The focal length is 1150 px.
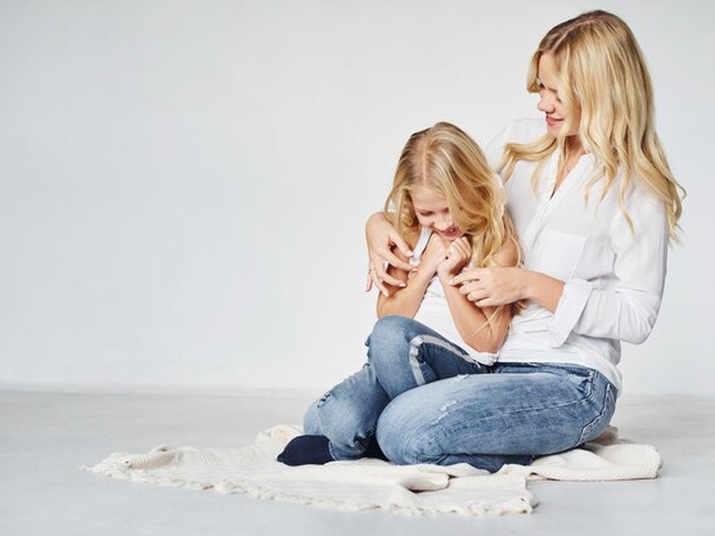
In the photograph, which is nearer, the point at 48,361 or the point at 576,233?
the point at 576,233

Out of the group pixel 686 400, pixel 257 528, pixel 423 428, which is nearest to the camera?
pixel 257 528

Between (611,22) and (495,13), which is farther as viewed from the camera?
(495,13)

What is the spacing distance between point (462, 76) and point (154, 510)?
2965 millimetres

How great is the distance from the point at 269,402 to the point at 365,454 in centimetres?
177

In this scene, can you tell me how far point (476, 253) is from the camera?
103 inches

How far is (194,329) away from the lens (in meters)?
4.78

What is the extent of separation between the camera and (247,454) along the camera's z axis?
272 centimetres

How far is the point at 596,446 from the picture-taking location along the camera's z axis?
2.78 m

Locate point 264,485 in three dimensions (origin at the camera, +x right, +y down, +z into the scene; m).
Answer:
(-0.19, 0.44, 2.31)

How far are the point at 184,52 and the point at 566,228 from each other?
8.55 feet

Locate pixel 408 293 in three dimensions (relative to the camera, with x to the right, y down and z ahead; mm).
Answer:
(119, 60, 2678)

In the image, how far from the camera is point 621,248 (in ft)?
8.50

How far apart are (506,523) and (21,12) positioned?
3.71m

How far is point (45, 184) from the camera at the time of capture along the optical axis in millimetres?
4878

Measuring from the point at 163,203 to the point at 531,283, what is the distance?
2.60m

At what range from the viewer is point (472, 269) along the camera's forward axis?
2.53 m

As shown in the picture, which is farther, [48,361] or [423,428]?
[48,361]

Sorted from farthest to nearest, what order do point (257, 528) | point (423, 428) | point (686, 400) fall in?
point (686, 400)
point (423, 428)
point (257, 528)

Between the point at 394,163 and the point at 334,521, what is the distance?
9.31ft

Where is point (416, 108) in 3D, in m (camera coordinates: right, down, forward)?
(0.24, -0.65, 4.68)

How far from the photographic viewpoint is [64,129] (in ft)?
16.0

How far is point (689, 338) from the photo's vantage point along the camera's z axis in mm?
4575
